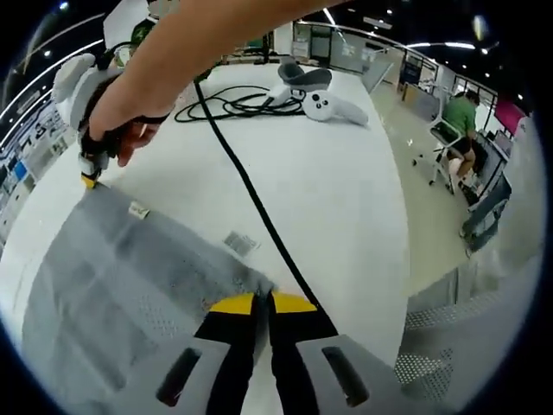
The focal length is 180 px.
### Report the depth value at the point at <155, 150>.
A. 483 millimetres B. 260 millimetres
B

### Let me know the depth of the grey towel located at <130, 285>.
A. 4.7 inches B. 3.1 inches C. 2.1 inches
A

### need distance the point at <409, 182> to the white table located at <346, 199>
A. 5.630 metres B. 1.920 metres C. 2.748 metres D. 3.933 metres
B

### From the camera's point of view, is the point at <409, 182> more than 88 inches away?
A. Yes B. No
B

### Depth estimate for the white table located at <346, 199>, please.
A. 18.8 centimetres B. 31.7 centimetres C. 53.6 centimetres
A

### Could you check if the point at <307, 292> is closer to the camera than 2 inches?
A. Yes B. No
B

